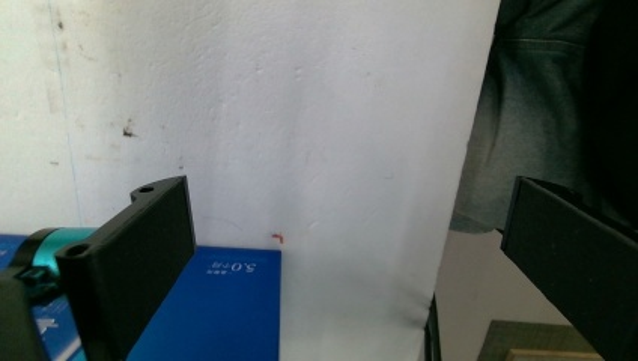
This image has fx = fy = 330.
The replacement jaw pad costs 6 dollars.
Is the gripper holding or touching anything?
The gripper is open and doesn't seem to be holding anything between its jaws.

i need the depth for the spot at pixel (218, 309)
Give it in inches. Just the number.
7.7

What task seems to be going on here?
Unclear, perhaps moving the gripper over a table

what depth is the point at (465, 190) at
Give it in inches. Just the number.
14.2

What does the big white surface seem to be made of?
White foam board, by the look of it

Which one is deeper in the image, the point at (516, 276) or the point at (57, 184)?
point at (516, 276)

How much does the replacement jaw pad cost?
6 dollars

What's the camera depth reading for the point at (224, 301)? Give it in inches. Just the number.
8.0

